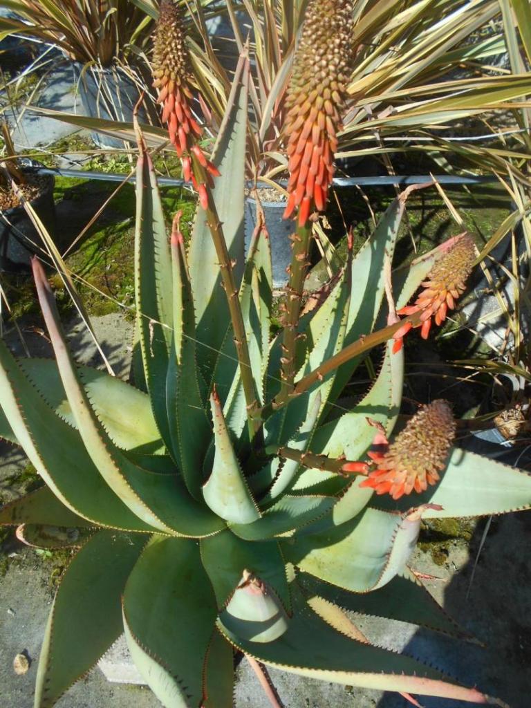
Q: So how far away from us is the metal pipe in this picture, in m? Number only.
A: 1.79
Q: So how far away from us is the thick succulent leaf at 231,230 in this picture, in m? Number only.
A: 1.30
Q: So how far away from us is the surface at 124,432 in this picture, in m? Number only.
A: 1.31
